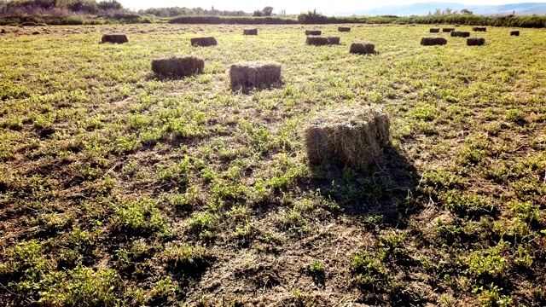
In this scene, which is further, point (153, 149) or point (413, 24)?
point (413, 24)

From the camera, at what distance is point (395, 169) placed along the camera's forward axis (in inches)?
249

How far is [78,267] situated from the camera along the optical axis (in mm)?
4012

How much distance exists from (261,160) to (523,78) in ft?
37.4

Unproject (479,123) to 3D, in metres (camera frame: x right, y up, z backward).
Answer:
(5.36, 0.79, -8.19)

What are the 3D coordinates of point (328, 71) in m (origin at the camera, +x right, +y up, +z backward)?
(2.47, 3.64, -13.91)

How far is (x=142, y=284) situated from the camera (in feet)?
12.7

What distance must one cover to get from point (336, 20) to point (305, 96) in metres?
46.4

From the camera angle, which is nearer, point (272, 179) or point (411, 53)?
point (272, 179)

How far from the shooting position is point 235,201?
5.45m

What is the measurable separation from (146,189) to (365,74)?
33.9ft

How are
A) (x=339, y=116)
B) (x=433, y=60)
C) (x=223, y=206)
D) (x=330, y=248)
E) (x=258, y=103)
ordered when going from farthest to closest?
(x=433, y=60)
(x=258, y=103)
(x=339, y=116)
(x=223, y=206)
(x=330, y=248)

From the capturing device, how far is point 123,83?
11922 millimetres

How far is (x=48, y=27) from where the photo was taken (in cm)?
3100

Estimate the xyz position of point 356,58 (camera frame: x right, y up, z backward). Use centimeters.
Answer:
(434, 497, -1642)

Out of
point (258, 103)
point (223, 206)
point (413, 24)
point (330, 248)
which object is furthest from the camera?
point (413, 24)

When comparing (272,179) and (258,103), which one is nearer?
(272,179)

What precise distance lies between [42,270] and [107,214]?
4.12 feet

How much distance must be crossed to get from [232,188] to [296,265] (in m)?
2.04

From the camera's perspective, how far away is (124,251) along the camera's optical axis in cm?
432

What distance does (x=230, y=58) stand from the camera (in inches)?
663

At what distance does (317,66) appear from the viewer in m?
14.8

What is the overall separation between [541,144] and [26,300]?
9.58 metres
